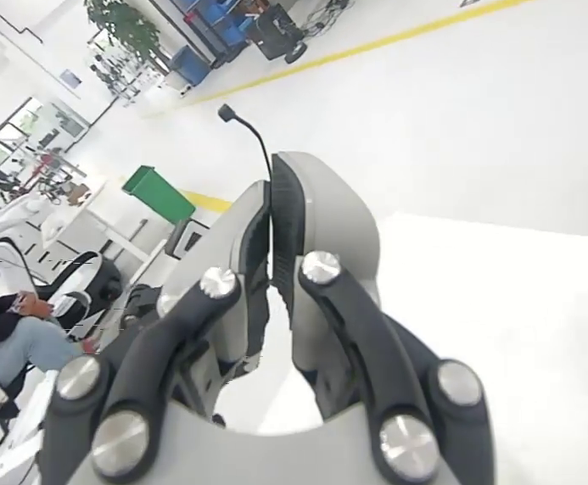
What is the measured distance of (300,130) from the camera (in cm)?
246.1

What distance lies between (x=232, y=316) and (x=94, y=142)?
6.873m

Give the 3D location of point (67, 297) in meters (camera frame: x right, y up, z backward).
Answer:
(-1.457, -0.334, -2.411)

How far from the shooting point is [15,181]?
5.397 meters

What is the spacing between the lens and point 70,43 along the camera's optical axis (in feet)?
18.613

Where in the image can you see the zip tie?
(228, 113)

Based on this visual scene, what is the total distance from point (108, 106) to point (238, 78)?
305.9 centimetres

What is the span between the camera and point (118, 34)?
484.8 centimetres

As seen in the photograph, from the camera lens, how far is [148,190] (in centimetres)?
252.5

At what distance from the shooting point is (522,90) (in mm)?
1470

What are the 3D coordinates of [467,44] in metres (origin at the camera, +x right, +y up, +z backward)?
(0.884, 1.021, -1.845)

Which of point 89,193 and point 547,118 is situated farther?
point 89,193

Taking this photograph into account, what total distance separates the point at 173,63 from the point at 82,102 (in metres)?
2.265

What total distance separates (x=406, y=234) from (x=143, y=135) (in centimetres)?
546.2

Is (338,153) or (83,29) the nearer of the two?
(338,153)

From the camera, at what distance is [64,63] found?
5753 mm

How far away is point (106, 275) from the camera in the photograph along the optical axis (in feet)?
8.785

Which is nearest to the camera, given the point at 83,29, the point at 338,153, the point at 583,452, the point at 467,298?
the point at 583,452
